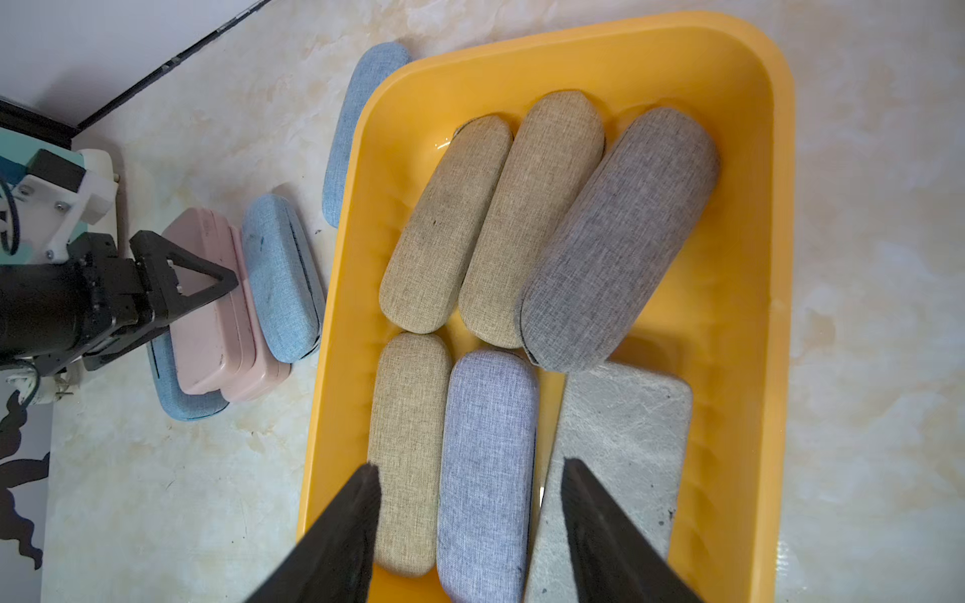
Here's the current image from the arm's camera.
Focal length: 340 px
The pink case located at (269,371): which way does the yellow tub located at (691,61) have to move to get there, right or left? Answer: left
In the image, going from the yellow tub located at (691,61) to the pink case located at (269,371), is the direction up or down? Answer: down
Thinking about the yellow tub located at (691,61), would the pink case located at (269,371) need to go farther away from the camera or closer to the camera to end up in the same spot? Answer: closer
